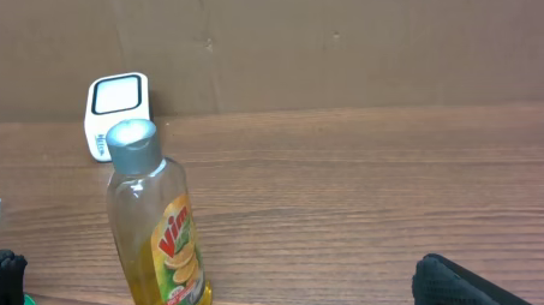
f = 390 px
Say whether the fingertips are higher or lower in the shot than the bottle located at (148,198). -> lower
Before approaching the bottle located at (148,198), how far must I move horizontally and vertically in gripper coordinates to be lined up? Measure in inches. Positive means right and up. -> (-2.0, -2.7)
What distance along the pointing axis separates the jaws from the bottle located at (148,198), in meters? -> 0.128
